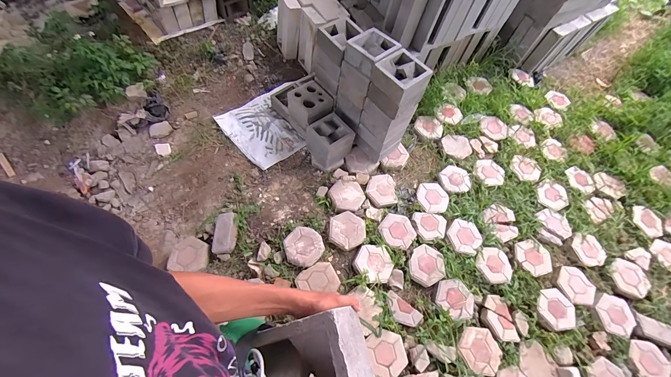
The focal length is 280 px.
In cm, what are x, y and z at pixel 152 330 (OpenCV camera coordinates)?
(-16.0, 12.5, 24.6)

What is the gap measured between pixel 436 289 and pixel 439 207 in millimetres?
470

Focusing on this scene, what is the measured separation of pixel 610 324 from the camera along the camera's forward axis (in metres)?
1.397

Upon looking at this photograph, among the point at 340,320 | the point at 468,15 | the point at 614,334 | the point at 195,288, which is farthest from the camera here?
the point at 468,15

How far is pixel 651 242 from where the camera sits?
159.8 centimetres

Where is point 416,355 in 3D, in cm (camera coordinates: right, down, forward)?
(37.4, 77.6, 130.7)

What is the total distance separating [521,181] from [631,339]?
0.916m

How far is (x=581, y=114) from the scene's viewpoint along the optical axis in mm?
1949

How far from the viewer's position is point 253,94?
1.985 m

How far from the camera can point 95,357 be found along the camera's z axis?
0.605 feet

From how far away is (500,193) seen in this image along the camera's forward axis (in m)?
1.704

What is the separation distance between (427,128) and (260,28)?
1.488m

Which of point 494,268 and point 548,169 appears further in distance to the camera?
point 548,169

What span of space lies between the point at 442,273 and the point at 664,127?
1.865m

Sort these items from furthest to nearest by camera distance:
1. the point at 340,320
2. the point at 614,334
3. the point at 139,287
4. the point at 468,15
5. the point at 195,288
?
the point at 468,15, the point at 614,334, the point at 340,320, the point at 195,288, the point at 139,287

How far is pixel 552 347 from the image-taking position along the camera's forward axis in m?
1.353

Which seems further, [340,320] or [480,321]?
[480,321]

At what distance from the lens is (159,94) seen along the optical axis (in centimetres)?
176.3

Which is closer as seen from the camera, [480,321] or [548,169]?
[480,321]

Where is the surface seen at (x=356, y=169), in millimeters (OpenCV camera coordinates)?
(125, -114, 1711)

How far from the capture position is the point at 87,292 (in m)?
0.209

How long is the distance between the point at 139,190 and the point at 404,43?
175.1 cm

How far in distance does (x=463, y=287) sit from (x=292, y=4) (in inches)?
78.44
